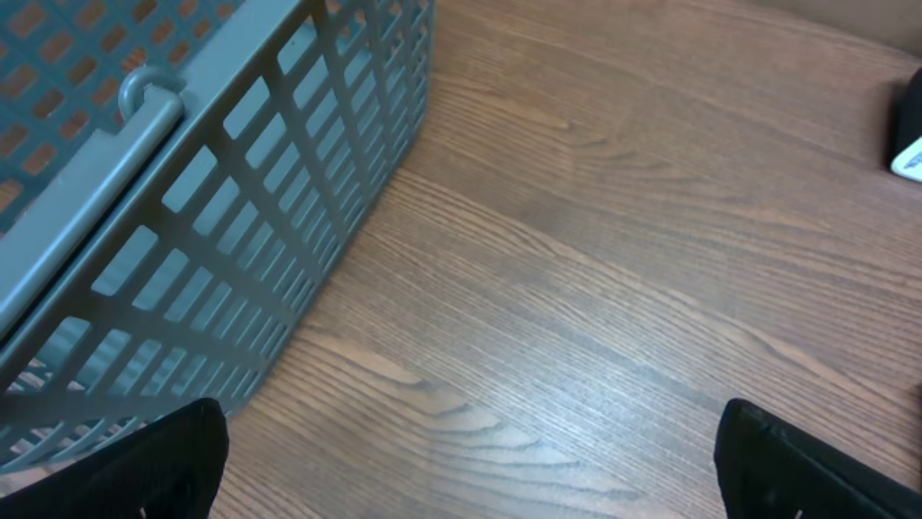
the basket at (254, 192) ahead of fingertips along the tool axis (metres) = 0.137
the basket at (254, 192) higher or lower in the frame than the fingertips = higher
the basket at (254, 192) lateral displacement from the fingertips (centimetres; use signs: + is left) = 9.7
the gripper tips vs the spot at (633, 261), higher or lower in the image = lower
